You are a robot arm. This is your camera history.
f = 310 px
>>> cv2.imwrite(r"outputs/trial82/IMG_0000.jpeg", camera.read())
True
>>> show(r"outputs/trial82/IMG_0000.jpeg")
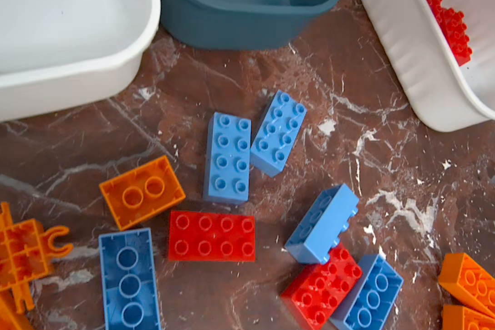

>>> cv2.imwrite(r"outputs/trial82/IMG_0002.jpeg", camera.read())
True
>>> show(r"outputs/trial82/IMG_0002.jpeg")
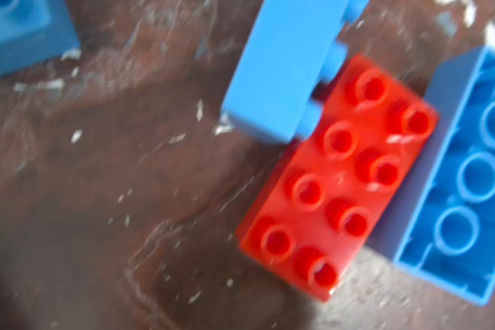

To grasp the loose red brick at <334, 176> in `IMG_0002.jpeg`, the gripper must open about 0.033 metres.
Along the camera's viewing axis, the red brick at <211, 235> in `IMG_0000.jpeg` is 0.219 metres out.
